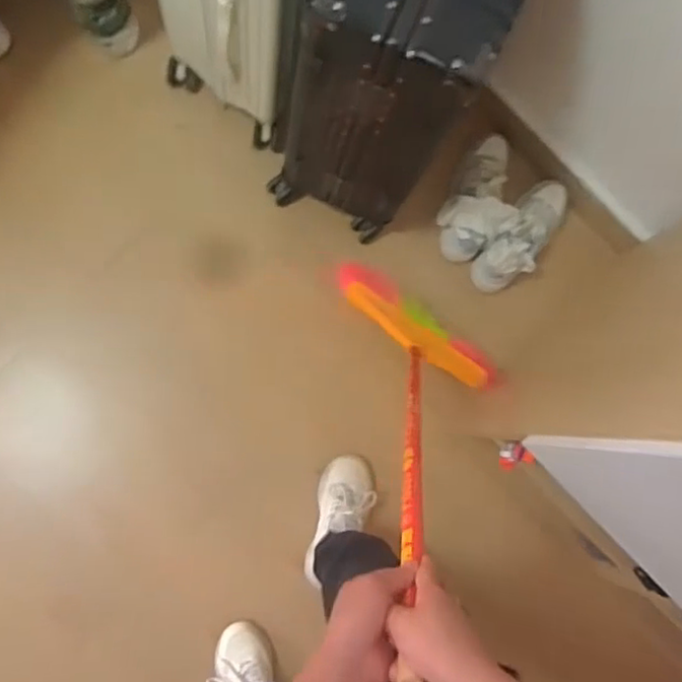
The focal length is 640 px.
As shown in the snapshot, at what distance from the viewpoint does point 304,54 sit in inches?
35.82

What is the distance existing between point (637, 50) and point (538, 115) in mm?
263

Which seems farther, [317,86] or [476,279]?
[476,279]

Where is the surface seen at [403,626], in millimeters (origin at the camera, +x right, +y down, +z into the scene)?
(46, 218, 468)

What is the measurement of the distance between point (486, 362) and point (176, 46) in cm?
90.7

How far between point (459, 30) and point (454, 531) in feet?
3.255

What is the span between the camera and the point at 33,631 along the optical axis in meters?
1.958

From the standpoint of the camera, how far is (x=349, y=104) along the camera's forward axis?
974mm

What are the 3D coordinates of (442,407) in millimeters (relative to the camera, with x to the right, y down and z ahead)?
(209, 150, 1353)

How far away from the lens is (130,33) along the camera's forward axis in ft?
4.815

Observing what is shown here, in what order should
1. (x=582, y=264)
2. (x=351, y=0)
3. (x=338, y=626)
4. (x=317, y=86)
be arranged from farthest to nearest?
(x=582, y=264) → (x=317, y=86) → (x=351, y=0) → (x=338, y=626)

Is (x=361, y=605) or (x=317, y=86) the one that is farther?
(x=317, y=86)

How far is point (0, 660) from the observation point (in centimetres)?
198.6

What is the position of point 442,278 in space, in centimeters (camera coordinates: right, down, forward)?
(23.6, -13.5, 156.1)

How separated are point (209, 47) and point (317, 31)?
0.455 meters

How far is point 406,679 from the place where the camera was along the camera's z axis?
1.495 ft

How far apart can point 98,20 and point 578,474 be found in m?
1.266

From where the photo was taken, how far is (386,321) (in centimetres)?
125.6

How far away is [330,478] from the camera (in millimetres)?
1358

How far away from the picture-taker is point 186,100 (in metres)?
1.487

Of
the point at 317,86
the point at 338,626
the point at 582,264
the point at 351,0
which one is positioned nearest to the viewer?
the point at 338,626

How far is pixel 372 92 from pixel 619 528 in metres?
0.831
